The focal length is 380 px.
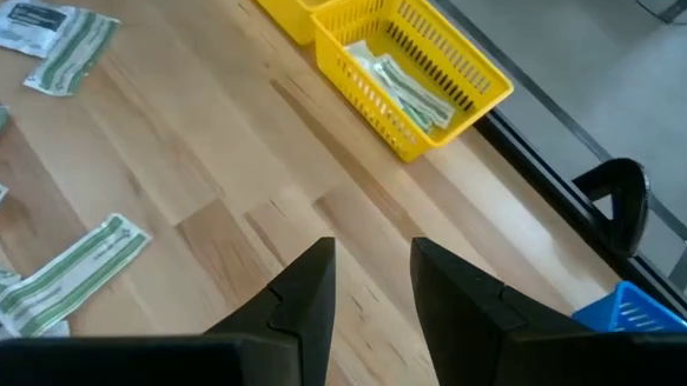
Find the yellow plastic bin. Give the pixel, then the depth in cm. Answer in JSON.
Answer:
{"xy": [411, 73], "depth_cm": 37.2}

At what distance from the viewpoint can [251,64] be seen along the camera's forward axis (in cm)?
34.0

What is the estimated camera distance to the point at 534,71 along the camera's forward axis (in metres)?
1.742

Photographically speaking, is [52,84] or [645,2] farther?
[645,2]

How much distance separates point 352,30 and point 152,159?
21.1 cm

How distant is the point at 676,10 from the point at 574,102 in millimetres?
1144

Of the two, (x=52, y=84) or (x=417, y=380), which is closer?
(x=417, y=380)

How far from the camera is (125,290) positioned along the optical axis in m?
0.243

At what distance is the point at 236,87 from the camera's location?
1.069 ft

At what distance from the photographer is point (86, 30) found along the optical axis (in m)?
0.313

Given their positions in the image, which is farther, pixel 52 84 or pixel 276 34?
pixel 276 34

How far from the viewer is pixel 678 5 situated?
2.145 meters

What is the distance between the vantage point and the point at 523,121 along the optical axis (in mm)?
1593

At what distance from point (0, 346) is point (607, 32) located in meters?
2.589

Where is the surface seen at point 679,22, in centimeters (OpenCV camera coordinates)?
(197.4, -100.3, 221.9)

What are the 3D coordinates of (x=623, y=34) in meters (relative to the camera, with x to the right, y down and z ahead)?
(1.511, -0.855, 2.030)

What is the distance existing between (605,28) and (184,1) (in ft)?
7.802

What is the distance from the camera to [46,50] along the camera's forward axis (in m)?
0.296
